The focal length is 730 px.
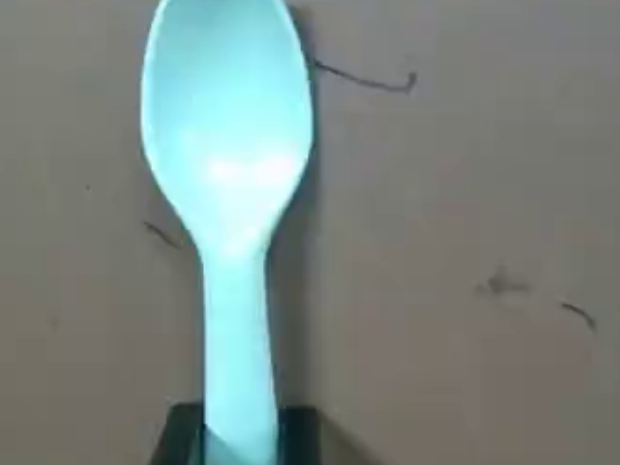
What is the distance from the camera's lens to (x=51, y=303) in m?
0.180

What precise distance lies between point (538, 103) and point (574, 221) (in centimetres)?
2.2

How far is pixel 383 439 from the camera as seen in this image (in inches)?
6.07

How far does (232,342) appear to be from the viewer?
13.9cm

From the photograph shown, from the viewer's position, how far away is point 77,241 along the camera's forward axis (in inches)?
6.79

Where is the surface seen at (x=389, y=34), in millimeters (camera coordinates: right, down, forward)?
(15, -37, 134)

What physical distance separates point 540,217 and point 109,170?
94mm

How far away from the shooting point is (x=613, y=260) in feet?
0.424

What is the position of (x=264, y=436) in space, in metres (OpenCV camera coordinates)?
(-0.009, 0.038, 0.137)

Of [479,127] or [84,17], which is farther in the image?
[84,17]

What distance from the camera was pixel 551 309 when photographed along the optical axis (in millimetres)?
135

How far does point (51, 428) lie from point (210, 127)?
99mm

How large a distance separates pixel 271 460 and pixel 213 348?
0.023m

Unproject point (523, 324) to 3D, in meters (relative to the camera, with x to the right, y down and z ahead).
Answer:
(0.040, 0.017, 0.138)

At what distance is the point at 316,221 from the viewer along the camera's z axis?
148 millimetres

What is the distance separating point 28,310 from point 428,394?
0.102 m

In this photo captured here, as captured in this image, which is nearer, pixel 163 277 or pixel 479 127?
pixel 479 127

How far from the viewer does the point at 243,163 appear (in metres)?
0.141

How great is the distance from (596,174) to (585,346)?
3.2cm

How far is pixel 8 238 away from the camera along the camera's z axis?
0.181m

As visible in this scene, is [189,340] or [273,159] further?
[189,340]
